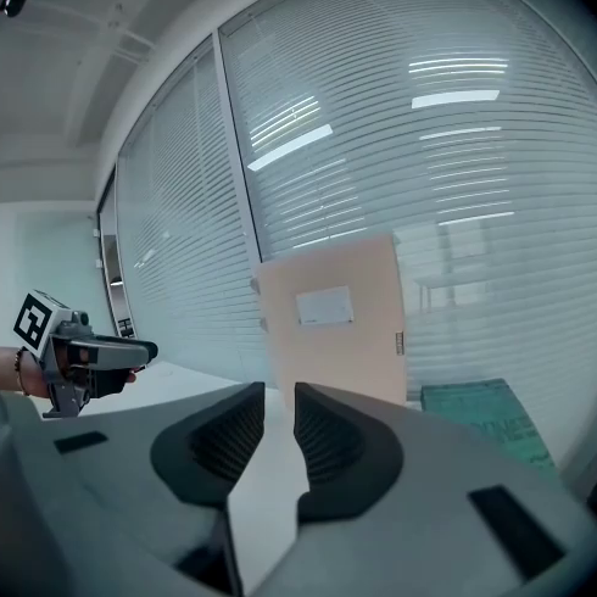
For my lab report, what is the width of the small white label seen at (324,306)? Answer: I'd estimate 2 in.
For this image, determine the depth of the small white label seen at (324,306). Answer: Roughly 11 in from the viewpoint.
